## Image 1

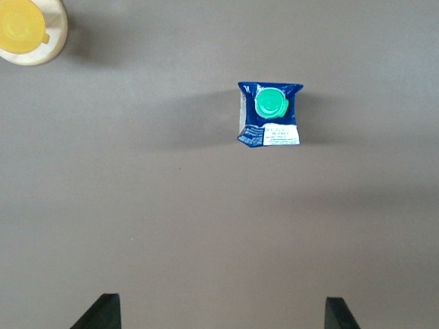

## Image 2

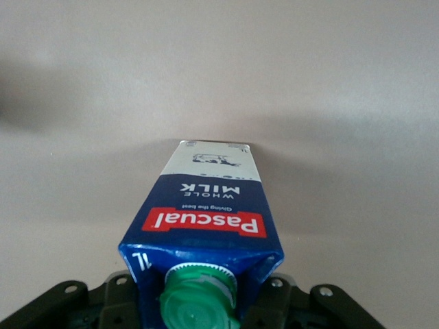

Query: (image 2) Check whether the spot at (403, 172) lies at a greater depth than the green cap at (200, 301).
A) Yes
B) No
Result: A
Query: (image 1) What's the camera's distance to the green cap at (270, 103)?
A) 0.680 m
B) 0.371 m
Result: B
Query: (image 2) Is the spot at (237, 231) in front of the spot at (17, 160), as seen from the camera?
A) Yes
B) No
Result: A
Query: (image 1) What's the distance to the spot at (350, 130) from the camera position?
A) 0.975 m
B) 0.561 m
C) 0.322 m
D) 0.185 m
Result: B
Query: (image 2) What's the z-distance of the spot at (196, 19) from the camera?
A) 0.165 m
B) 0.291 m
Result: B
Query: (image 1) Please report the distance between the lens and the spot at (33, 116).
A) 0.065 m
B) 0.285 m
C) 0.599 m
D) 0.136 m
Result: C
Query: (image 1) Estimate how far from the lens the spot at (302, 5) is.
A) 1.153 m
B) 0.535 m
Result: B
